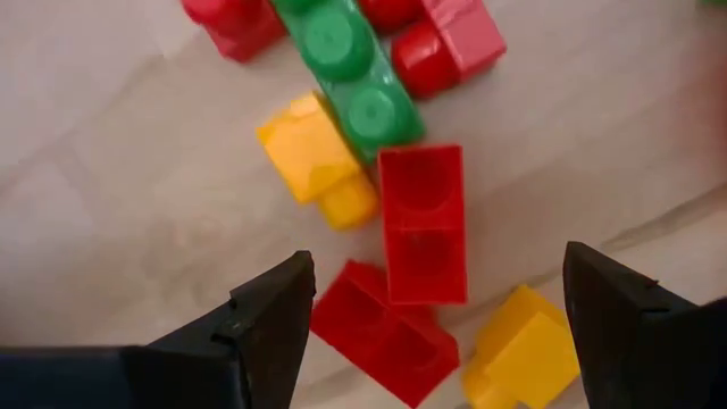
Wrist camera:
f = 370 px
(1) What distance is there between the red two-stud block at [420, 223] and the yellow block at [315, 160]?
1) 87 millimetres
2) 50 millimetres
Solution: 2) 50 millimetres
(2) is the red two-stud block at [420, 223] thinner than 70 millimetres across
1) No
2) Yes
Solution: 2) Yes
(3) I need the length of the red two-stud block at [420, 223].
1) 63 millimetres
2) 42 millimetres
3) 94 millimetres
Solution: 1) 63 millimetres
